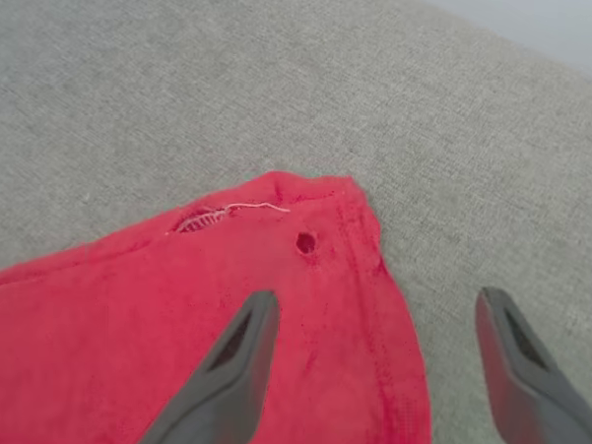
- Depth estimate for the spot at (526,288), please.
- The spot at (526,288) sits about 18.8cm away.
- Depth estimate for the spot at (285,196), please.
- The spot at (285,196) sits about 22.0cm away.
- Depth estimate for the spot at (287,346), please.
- The spot at (287,346) sits about 18.8cm away.
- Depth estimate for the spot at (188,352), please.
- The spot at (188,352) sits about 18.5cm away.
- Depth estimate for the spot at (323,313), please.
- The spot at (323,313) sits about 19.2cm away.
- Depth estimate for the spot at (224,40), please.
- The spot at (224,40) sits about 28.0cm away.
